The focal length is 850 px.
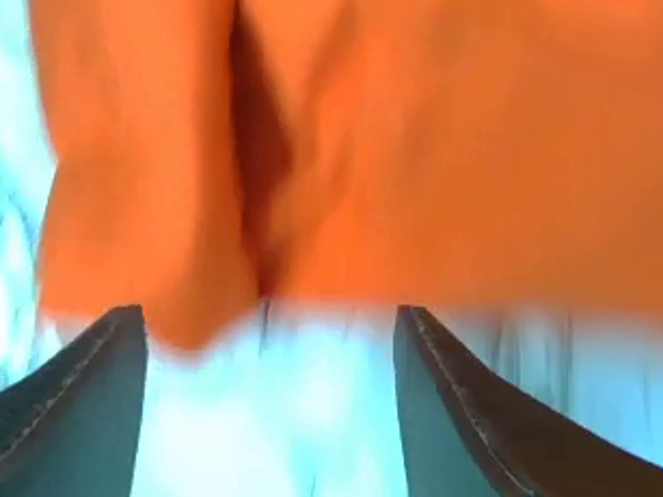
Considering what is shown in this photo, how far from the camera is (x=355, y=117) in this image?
0.639 feet

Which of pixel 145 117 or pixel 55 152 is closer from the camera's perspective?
pixel 145 117

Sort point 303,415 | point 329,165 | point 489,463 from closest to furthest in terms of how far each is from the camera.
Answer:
point 489,463 → point 329,165 → point 303,415

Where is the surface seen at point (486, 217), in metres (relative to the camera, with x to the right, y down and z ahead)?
(0.033, -0.007, 0.180)

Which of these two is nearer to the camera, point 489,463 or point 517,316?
point 489,463

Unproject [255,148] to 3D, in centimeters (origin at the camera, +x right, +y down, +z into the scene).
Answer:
(-1.9, -2.5, 20.8)

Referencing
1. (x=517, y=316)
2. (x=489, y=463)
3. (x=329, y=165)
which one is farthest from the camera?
(x=329, y=165)

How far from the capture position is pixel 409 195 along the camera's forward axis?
19.1cm

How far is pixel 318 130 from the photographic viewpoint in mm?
199

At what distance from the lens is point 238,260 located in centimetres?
20.3

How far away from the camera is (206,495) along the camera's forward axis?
0.866ft

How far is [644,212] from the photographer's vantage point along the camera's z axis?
0.519 feet

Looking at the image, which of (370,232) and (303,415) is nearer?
(370,232)

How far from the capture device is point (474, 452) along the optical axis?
87mm

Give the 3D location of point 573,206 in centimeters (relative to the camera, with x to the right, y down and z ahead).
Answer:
(4.7, -0.8, 16.7)

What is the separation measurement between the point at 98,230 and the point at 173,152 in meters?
0.029

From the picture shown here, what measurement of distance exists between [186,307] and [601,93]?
3.96 inches

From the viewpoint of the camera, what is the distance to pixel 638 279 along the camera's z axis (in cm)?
16.2

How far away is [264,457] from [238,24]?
12.0 centimetres

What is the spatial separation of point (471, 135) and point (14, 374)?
0.229 m

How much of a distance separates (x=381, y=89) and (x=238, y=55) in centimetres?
3.7

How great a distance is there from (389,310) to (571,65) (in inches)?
2.78

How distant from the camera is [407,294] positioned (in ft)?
0.644
